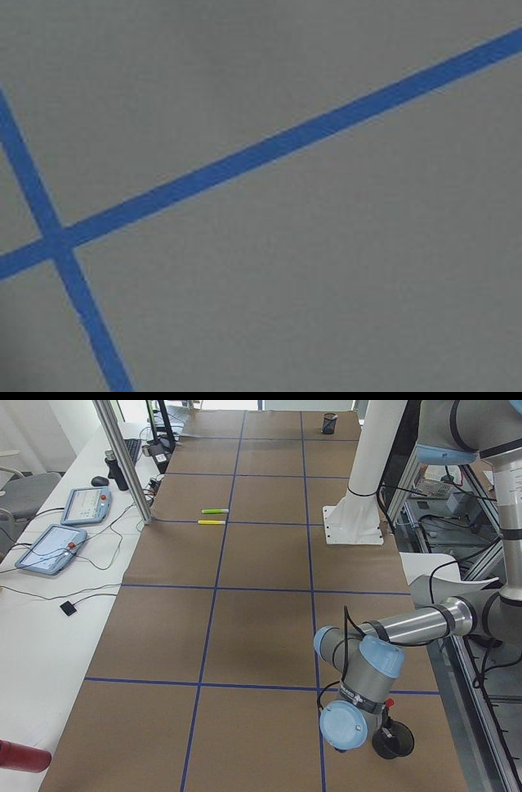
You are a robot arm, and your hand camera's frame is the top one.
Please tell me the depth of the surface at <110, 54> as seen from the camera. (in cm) about 41 cm
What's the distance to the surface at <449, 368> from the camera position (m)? about 0.42 m
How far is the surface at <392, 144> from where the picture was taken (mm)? about 417 mm
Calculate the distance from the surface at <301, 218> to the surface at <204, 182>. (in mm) about 49 mm
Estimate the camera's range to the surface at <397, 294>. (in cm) about 42 cm
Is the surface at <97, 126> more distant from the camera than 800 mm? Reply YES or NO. NO
